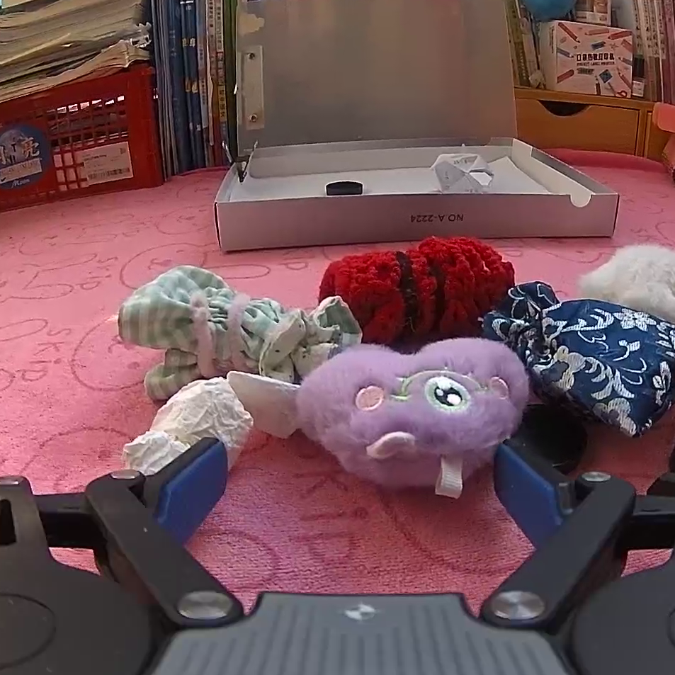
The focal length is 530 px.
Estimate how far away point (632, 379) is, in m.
0.163
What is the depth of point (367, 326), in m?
0.221
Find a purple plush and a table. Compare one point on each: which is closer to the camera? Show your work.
Purple plush: at (412, 418), depth: about 15.1 cm
Table: at (10, 319), depth: about 28.1 cm
Compare the depths: 15.1 < 28.1
Closer: purple plush
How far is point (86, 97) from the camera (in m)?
0.497
